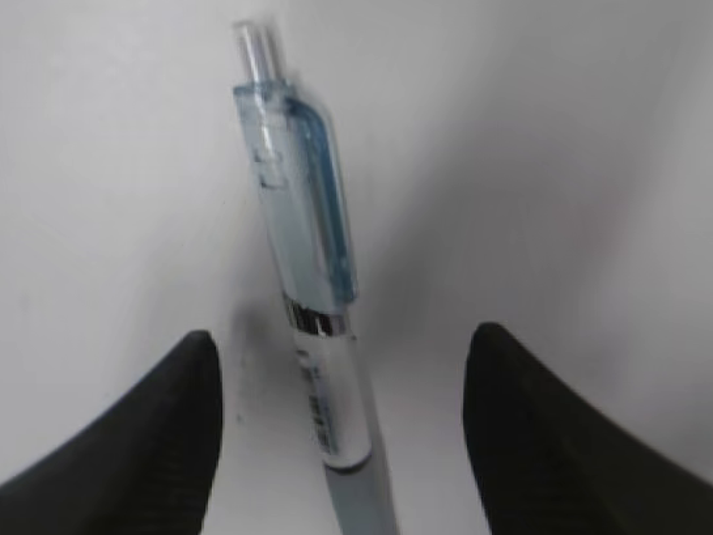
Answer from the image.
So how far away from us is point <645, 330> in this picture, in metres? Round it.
I'd estimate 0.14 m.

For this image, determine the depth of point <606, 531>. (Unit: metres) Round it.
0.06 m from the camera.

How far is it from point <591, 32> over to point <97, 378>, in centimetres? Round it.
Around 12 cm.

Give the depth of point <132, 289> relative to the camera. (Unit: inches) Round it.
The depth is 5 in.

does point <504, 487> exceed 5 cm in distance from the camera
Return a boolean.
True

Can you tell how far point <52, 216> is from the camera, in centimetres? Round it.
Depth: 13 cm.

